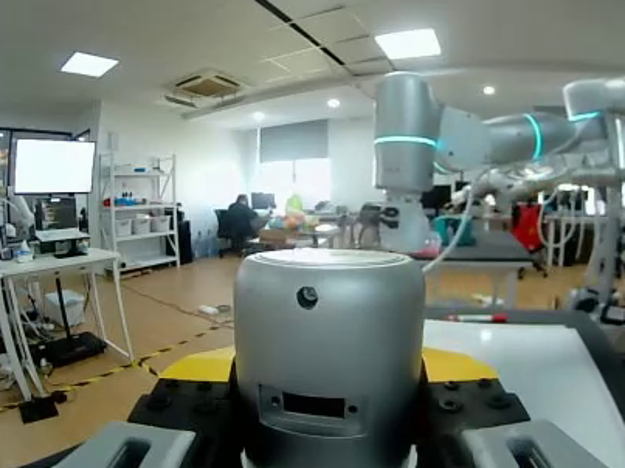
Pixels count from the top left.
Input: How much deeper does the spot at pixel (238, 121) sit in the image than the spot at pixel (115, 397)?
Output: 13.2 feet
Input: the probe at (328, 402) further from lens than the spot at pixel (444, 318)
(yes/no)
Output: No
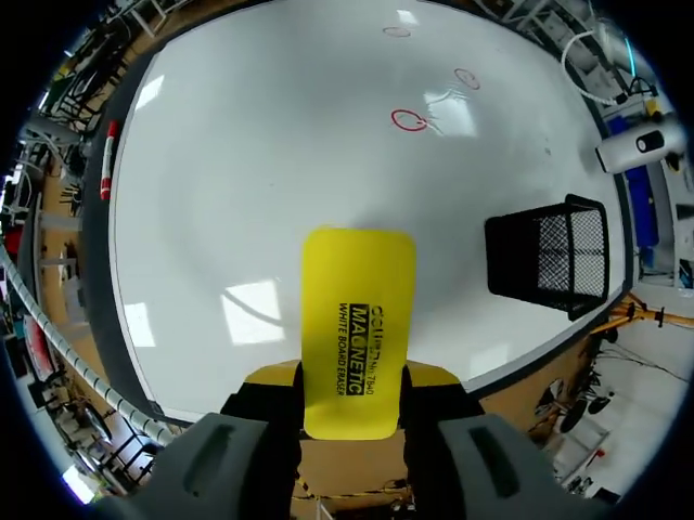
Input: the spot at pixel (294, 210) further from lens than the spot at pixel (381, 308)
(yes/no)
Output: Yes
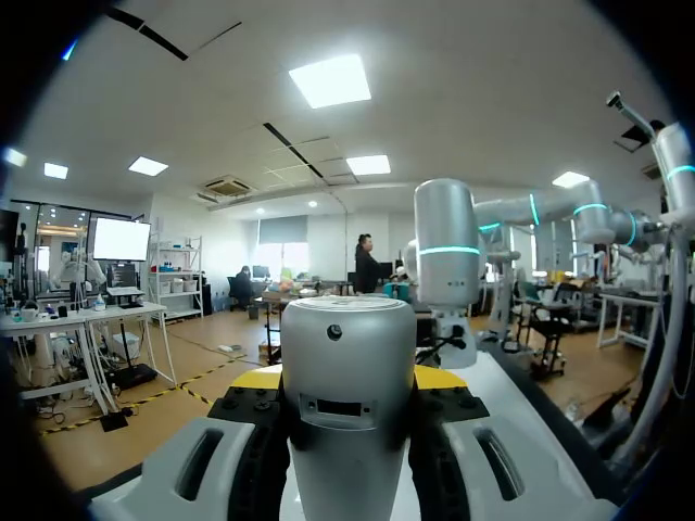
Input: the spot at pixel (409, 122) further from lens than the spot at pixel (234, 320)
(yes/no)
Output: No
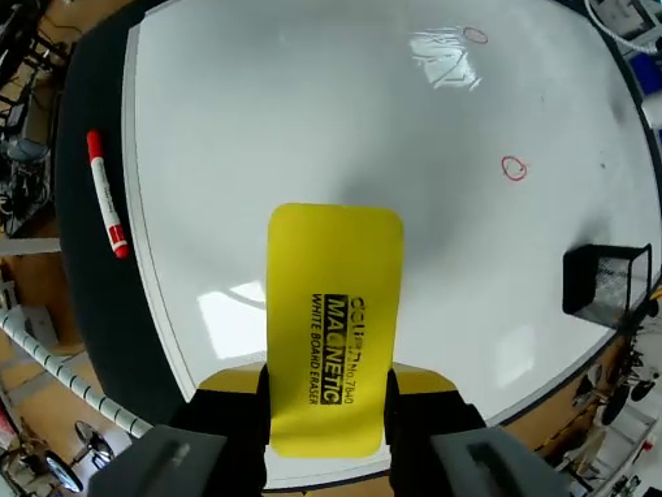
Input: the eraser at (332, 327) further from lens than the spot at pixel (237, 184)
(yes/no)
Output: No
